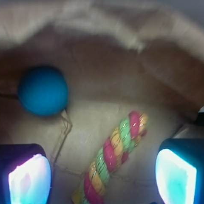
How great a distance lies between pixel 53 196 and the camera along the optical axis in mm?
115

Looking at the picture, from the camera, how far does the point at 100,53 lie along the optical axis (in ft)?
0.346

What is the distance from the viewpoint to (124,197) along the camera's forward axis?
4.83 inches

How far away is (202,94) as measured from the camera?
0.097 meters

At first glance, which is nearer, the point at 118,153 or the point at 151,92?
the point at 118,153

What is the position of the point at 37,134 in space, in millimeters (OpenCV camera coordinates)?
(-61, 31, 129)

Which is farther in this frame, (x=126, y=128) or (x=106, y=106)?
(x=106, y=106)

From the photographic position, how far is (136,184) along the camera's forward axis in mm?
127

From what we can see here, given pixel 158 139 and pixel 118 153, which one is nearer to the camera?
pixel 118 153

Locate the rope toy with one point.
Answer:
(113,159)

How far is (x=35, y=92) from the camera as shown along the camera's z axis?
0.105m

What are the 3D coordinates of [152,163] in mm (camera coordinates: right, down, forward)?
(49, 60, 135)

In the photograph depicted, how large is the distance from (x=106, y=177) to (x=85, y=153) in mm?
37

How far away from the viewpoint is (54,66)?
4.49 inches

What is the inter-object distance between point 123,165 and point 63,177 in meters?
0.056

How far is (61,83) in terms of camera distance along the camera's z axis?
0.381ft

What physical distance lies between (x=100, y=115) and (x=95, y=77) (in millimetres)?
40

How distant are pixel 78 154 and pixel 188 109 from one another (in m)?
0.125
